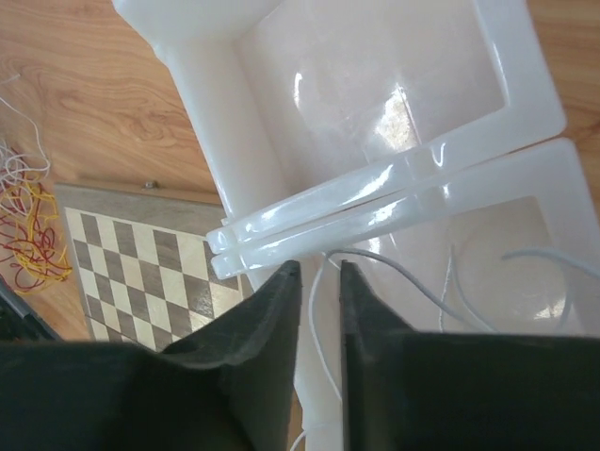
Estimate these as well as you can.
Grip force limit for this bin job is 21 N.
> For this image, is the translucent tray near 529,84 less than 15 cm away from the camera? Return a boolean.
True
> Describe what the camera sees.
Two whitish plastic bins sit side by side, the lower one with pale cable or tubing in it, next to a checkered board and a tangle of red, yellow and white wires, with dark gripper fingers in the foreground.
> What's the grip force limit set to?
21 N
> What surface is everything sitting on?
A brown wood-grain surface.
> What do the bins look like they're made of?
They look like glossy, whitish plastic.
